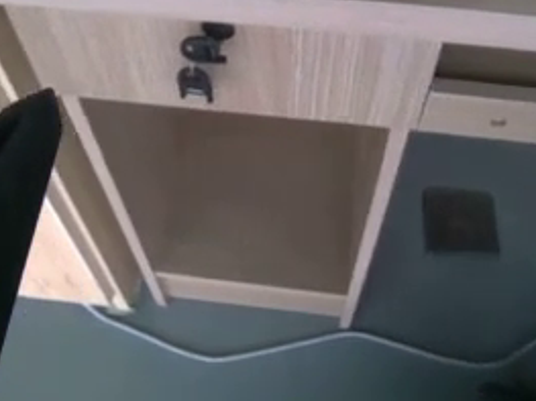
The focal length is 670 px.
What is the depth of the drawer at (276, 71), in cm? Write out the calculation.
Physical size ≈ 29.3 cm
Edges: (26, 48), (429, 86)
Apparent size = √((429 − 26)² + (86 − 48)²) = 405 px
Distance = focal length × physical size ÷ apparent size = 670 × 29.3 ÷ 405 = 48.5 cm
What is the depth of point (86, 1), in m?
0.417
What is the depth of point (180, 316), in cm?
100.4
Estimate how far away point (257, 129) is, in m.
1.037
